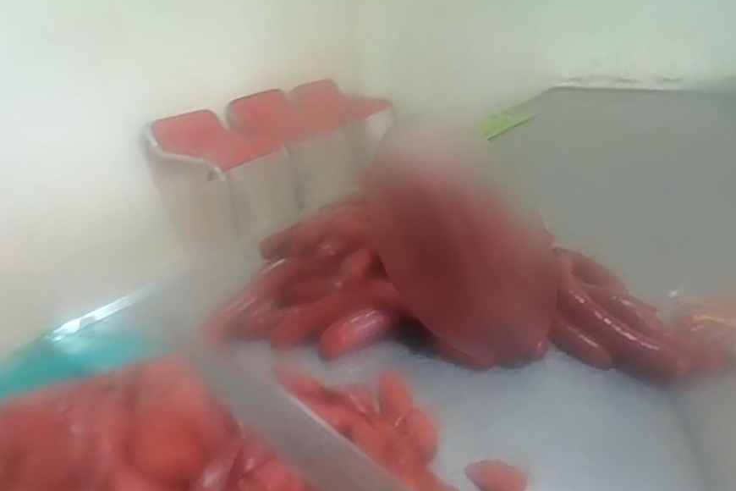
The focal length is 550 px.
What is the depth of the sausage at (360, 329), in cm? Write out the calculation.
Edge pixels: (319, 350), (388, 314)
Actual span ≈ 11.8 cm
Apparent span = sqrt((388 - 319)^2 + (350 - 314)^2) = 78 px
Depth = focal length * actual span / apparent span = 550 * 11.8 / 78 = 83.2 cm
